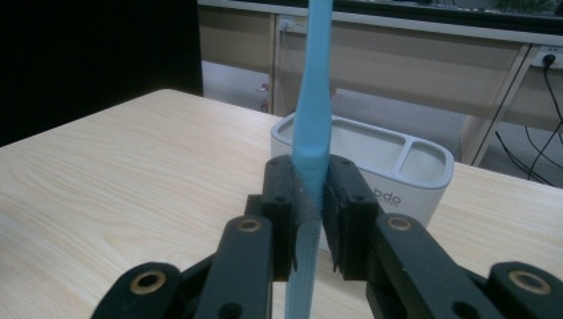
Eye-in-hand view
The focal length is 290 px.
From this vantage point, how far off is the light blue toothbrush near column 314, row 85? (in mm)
In this image, the depth of the light blue toothbrush near column 314, row 85 is roughly 77 mm.
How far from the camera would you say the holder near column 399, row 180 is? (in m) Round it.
The depth of the holder near column 399, row 180 is 0.21 m.
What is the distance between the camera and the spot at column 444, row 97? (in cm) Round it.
The z-distance from the camera to the spot at column 444, row 97 is 139 cm.
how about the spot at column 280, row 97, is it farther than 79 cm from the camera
Yep
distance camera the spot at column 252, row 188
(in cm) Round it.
Relative to the camera, the spot at column 252, row 188 sits at a depth of 37 cm.
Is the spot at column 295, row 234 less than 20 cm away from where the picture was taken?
Yep
